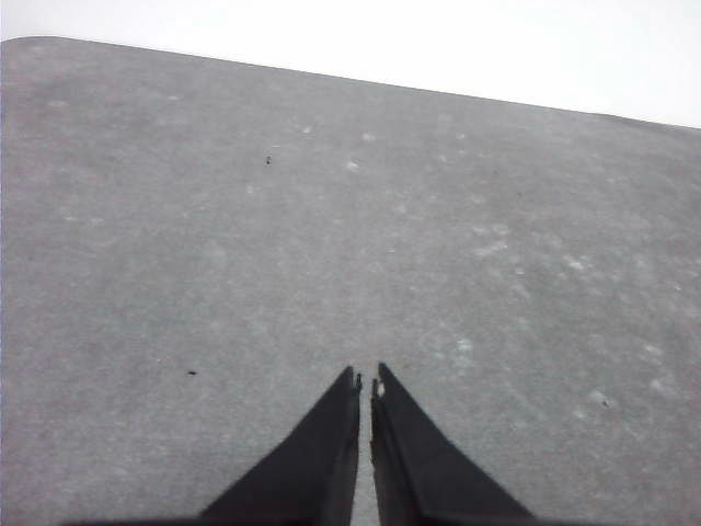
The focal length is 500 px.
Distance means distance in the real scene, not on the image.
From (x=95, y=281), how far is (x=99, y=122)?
237 millimetres

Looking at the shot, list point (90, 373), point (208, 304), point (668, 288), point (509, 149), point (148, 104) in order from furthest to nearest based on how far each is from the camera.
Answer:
point (509, 149), point (148, 104), point (668, 288), point (208, 304), point (90, 373)

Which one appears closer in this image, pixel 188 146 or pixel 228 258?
pixel 228 258

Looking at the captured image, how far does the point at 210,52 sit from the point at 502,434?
0.623 m

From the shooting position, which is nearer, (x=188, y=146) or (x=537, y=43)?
(x=188, y=146)

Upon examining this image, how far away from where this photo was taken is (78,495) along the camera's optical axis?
19.6cm

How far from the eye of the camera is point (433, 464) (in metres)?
0.082

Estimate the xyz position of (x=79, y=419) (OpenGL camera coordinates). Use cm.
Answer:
(-12.7, -7.0, -22.2)

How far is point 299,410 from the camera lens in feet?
0.798

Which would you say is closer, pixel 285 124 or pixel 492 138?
pixel 285 124

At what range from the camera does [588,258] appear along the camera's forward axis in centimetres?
40.1

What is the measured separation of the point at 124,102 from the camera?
0.509 meters

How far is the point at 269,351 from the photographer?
0.271 metres

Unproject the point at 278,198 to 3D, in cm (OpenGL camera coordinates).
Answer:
(-6.9, 5.1, -40.2)

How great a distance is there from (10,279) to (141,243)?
0.244 feet

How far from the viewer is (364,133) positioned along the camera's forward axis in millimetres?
542

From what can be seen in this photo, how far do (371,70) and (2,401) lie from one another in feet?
1.948

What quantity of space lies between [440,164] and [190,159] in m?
0.240

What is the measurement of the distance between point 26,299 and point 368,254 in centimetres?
20.8

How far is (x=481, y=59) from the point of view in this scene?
0.681m

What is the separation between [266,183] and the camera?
1.375ft

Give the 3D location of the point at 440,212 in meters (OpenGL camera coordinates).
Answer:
(0.065, 0.043, -0.425)

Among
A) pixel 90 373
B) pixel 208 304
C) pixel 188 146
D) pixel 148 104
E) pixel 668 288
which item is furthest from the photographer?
pixel 148 104
